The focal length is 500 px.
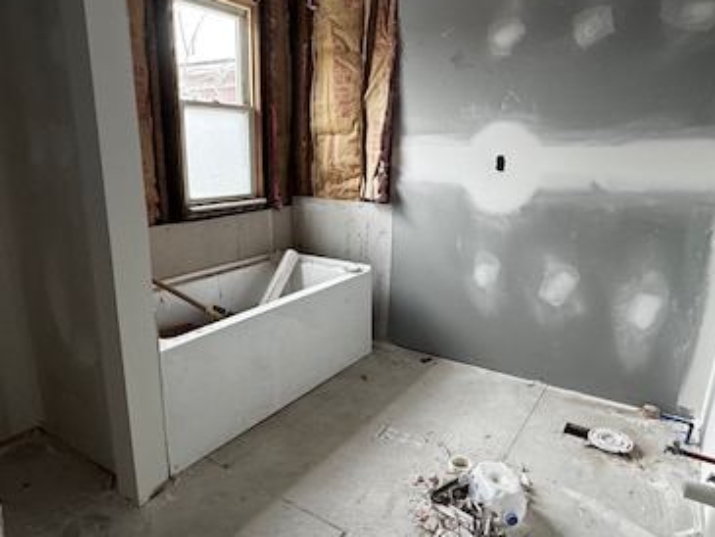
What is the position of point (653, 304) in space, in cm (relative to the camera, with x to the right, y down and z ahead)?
(151, 19, 258)

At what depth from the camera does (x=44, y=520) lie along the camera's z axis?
5.83 feet

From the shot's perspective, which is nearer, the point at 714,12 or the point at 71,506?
the point at 71,506

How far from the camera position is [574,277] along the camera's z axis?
2.74 metres

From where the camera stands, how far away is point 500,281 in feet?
9.73

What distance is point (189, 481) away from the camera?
201 centimetres

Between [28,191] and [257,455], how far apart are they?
4.76 ft

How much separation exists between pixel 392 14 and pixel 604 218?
65.6 inches

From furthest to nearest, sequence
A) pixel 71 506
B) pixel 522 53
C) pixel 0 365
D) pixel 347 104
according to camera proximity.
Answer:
pixel 347 104 → pixel 522 53 → pixel 0 365 → pixel 71 506

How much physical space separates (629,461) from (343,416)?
1344mm

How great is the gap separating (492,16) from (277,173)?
63.8 inches

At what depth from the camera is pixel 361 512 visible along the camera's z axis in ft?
6.19

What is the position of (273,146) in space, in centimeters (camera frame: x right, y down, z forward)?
(-57, -82, 338)

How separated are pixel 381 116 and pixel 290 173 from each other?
854 millimetres

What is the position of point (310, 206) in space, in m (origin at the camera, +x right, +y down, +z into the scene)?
(-0.35, -0.44, 3.66)

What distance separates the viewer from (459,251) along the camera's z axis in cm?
308

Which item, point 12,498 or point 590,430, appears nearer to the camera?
point 12,498

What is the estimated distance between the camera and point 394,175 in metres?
3.22

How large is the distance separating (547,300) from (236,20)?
2562mm

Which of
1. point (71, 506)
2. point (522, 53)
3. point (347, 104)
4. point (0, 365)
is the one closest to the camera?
point (71, 506)

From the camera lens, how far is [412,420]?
8.28 feet

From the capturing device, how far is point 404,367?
3.11m
